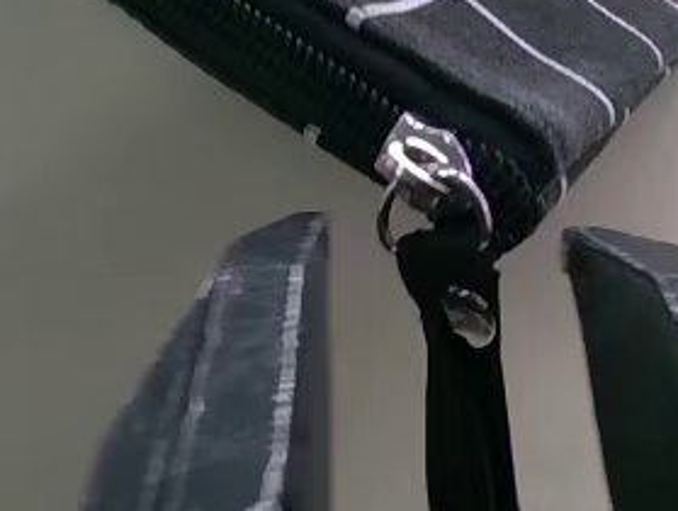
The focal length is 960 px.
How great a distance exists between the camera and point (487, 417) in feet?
0.284

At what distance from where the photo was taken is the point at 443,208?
9.3 centimetres

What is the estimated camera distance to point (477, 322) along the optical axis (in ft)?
0.298

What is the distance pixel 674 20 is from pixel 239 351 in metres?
0.132

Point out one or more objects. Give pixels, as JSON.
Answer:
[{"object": "pull cord", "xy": [467, 434]}]

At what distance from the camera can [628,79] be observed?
0.428 ft

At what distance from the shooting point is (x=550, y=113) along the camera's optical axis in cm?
10.3

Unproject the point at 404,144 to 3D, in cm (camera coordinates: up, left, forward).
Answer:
(1.1, -0.7, 9.5)

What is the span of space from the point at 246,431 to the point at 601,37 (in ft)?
0.315

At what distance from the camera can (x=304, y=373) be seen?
69 mm

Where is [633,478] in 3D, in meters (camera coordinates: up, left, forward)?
(-0.018, -0.024, 0.080)

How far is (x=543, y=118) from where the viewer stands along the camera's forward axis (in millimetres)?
99

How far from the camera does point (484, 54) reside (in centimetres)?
10.9

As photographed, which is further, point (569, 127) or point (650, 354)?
point (569, 127)

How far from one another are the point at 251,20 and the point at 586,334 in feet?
0.160
